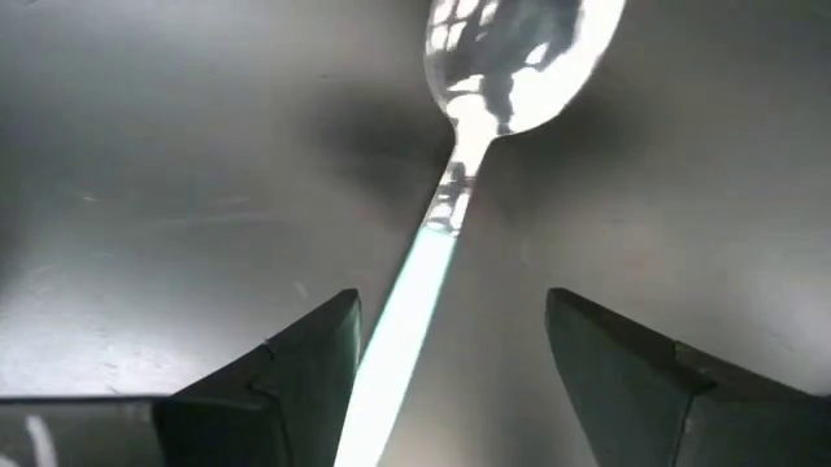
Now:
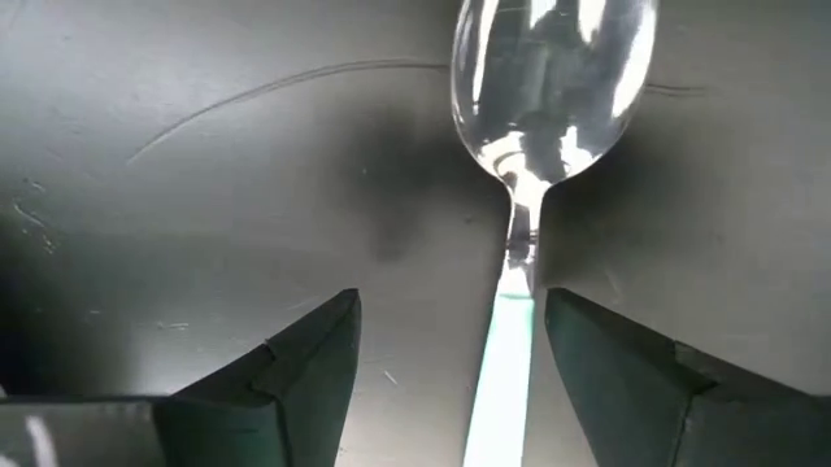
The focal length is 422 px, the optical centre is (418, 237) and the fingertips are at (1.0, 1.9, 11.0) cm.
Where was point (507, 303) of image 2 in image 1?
[430, 237]
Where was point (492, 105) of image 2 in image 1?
[463, 52]
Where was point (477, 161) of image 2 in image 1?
[435, 100]
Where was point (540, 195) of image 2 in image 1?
[487, 143]
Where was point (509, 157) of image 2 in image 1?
[465, 96]
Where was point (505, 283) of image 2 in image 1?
[433, 217]
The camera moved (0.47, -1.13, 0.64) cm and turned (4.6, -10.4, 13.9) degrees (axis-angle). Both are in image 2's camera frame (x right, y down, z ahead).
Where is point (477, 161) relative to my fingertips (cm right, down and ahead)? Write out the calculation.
In image 1: (435, 100)
Lens distortion: small
With the camera's turn undone = (435, 100) rotated by (-4.6, 10.4, -13.9) degrees = (482, 125)
Shift in y = 125 - 161 = -36 px
Pixels from centre = 125 - 237 = -112 px
Depth = (focal length × move down - pixels from centre × move ahead) / shift = (422 × (-1.13) - (-112) × 0.64) / (-36) = (-476.86 - (-71.68)) / (-36) = -405.18 / (-36) = 11.3 cm
Right of the camera = (x - centre x) × depth / focal length = (477 - 418) × 11.3 / 422 = 1.6 cm
Down from the camera = (y - centre y) × depth / focal length = (161 - 237) × 11.3 / 422 = -2.0 cm
Offset = (right, down, depth) - fingertips = (1.6, -2.0, 11.3) - (1.0, 1.9, 11.0) = (0.6, -3.9, 0.3) cm
Would closing now pinch that exact spot? no
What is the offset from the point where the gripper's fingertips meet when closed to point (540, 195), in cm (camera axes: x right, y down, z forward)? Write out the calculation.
In image 1: (487, 143)
Lens distortion: small
With the camera's turn undone = (487, 143) rotated by (-4.6, 10.4, -13.9) degrees = (545, 151)
Shift in y = 151 - 195 = -44 px
Pixels from centre = 151 - 237 = -86 px
Depth = (focal length × move down - pixels from centre × move ahead) / shift = (422 × (-1.13) - (-86) × 0.64) / (-44) = (-476.86 - (-55.04)) / (-44) = -421.82 / (-44) = 9.6 cm
Right of the camera = (x - centre x) × depth / focal length = (540 - 418) × 9.6 / 422 = 2.8 cm
Down from the camera = (y - centre y) × depth / focal length = (195 - 237) × 9.6 / 422 = -1.0 cm
Offset = (right, down, depth) - fingertips = (2.8, -1.0, 9.6) - (1.0, 1.9, 11.0) = (1.8, -2.9, -1.4) cm
Would closing now pinch that exact spot? no
